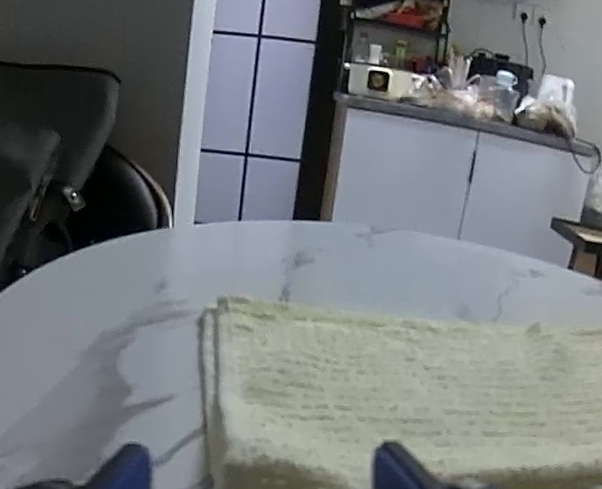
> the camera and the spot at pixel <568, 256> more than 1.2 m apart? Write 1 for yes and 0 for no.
1
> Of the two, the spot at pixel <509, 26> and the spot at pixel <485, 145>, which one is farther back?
spot at pixel <509, 26>
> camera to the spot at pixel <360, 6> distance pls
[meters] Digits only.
2.40
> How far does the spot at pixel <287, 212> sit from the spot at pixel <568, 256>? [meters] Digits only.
1.26
